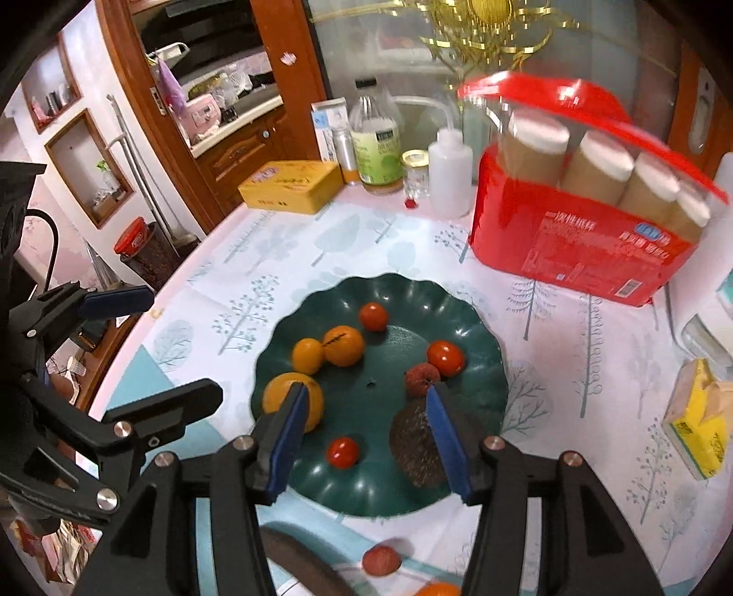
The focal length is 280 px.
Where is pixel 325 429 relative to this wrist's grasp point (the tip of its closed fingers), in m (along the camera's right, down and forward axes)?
(-0.039, 0.068, 0.113)

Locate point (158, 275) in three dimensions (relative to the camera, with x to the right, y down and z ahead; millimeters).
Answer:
(-1001, -193, 1059)

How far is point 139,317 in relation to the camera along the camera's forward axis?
1.003 meters

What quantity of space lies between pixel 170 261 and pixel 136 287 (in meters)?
1.280

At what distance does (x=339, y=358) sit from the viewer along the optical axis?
0.254m

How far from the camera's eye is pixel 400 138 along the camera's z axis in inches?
14.29

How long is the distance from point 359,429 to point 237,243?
0.363 meters

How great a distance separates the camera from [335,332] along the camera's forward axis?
0.261 m

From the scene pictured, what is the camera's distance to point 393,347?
276 millimetres

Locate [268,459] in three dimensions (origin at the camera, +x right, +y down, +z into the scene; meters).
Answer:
(-0.028, 0.041, 0.069)

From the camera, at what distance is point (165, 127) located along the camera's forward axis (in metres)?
0.661

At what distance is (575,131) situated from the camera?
0.146 metres

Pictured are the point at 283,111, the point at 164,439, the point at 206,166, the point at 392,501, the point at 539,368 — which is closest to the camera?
the point at 164,439

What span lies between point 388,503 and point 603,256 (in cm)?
31.1

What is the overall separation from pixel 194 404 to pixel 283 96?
61.6 cm

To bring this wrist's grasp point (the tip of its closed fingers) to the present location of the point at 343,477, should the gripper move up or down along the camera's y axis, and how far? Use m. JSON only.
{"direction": "down", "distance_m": 0.104}

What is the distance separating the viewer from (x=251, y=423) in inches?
10.21

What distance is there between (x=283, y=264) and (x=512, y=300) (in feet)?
0.986

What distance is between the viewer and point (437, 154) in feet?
1.018

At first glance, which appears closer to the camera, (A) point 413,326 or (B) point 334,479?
(B) point 334,479

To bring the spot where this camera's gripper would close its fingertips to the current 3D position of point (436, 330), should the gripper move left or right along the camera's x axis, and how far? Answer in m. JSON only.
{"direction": "right", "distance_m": 0.068}

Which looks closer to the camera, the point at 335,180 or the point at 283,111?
the point at 335,180

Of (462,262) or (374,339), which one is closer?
(374,339)

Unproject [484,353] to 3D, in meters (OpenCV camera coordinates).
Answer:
(0.108, 0.035, 0.243)

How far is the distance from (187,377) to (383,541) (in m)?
0.295

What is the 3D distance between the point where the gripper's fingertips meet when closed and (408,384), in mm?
111

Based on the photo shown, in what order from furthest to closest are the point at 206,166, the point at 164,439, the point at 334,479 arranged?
the point at 206,166 > the point at 334,479 > the point at 164,439
